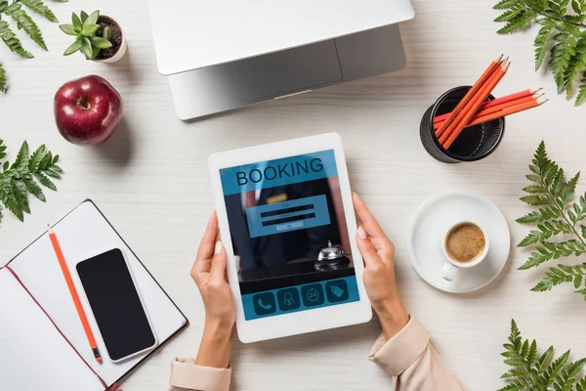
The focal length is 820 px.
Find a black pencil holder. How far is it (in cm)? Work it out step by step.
Location: (469, 136)
Edge pixels: (421, 118), (498, 145)
Apparent size = sqrt((498 - 421)^2 + (145 - 118)^2) = 82 px
Real size: about 10.0 cm
Depth = focal length * real size / apparent size = 820 * 10.0 / 82 = 100.0 cm
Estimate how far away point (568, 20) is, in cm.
102.5
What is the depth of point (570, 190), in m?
1.03
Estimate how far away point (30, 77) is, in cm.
105.0
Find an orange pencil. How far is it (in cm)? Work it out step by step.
Location: (73, 293)
Edge pixels: (47, 224), (100, 362)
Apparent size = sqrt((100 - 47)^2 + (362 - 224)^2) = 148 px
Real size: about 18.7 cm
Depth = focal length * real size / apparent size = 820 * 18.7 / 148 = 103.6 cm
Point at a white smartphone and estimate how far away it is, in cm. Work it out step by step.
Location: (116, 305)
Edge pixels: (97, 254), (136, 355)
Apparent size = sqrt((136 - 97)^2 + (355 - 254)^2) = 108 px
Real size: about 13.7 cm
Depth = focal length * real size / apparent size = 820 * 13.7 / 108 = 104.0 cm
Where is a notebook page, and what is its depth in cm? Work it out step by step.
Location: (58, 295)
Edge pixels: (46, 235), (146, 354)
Apparent size = sqrt((146 - 46)^2 + (354 - 235)^2) = 155 px
Real size: about 19.8 cm
Depth = focal length * real size / apparent size = 820 * 19.8 / 155 = 104.7 cm
